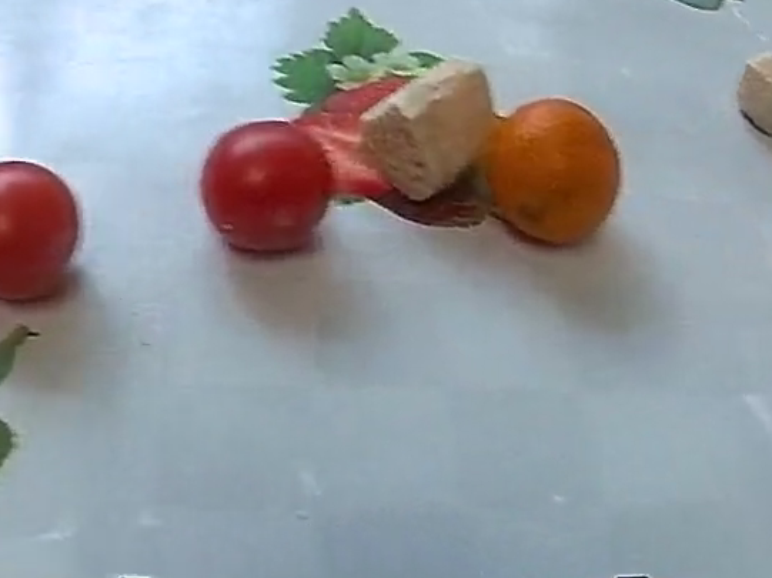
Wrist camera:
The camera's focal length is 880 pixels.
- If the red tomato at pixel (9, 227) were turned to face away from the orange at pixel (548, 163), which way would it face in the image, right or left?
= left
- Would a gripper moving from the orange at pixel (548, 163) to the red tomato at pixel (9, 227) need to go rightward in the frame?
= no
